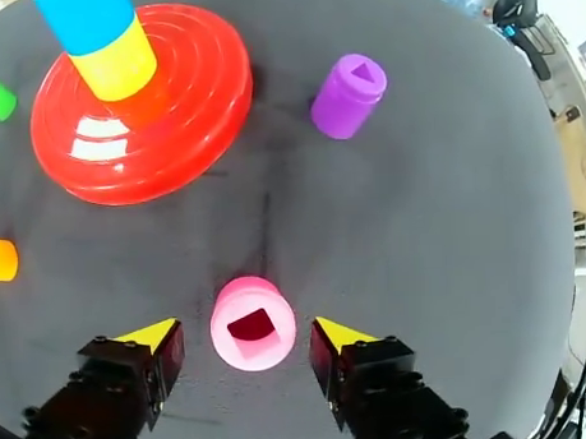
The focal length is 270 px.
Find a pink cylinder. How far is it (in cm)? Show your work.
Position in the image: (252, 318)
Opposite edges: (211, 324), (294, 324)
Size in pixels = 294 - 211 = 83 px
Actual size ~ 3.1 cm
Distance = focal length * actual size / size in pixels = 270 * 3.1 / 83 = 10.1 cm
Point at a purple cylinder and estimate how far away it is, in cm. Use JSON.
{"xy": [354, 87], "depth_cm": 12.0}
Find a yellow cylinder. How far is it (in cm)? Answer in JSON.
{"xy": [121, 68], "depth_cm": 11.8}
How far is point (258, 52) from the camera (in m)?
0.18
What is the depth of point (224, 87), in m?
0.14
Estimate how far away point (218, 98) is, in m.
0.14
